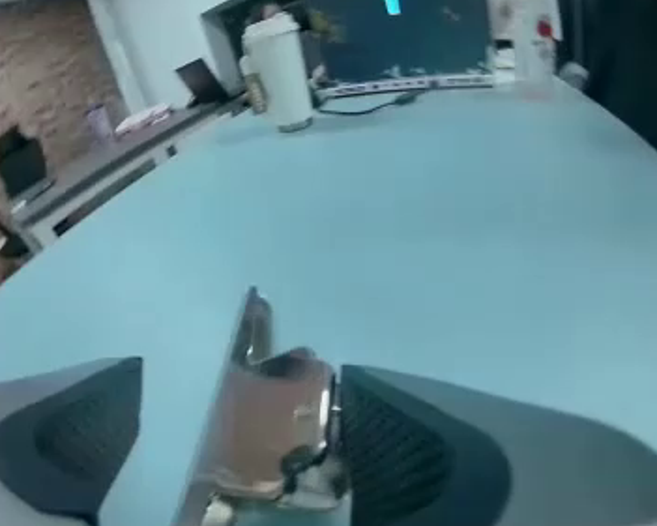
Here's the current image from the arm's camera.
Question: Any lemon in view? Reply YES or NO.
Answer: NO

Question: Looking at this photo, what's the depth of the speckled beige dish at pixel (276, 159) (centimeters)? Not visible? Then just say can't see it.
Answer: can't see it

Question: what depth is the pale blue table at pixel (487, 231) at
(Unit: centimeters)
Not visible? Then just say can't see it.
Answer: 20.7cm

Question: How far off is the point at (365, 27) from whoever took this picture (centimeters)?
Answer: 45.0cm

